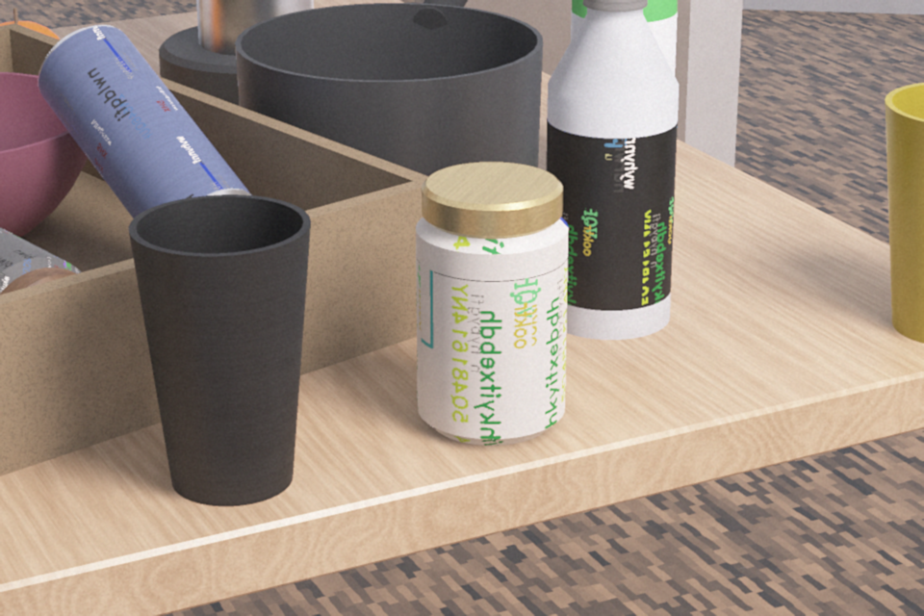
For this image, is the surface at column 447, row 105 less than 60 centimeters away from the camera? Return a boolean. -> false
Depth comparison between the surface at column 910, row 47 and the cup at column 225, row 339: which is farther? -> the surface at column 910, row 47
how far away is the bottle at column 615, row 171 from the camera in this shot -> 96 centimeters
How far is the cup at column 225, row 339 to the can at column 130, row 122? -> 25 centimeters
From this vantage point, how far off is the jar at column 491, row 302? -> 85 centimeters
